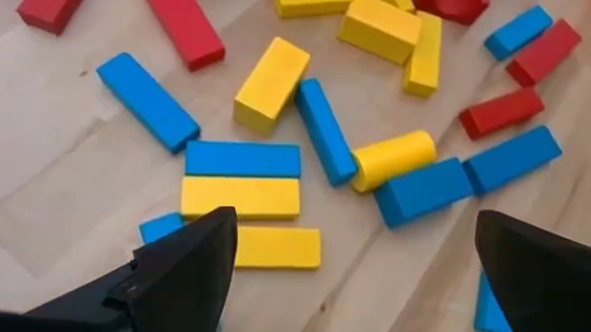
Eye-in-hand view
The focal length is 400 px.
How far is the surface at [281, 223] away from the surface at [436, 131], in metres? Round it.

0.15 metres

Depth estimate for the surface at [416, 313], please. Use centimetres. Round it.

28 centimetres

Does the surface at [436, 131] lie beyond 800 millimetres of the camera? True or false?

False

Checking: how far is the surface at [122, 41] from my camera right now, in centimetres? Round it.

30 centimetres

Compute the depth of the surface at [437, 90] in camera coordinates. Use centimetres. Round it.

34 centimetres

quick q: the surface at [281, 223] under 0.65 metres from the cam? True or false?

True

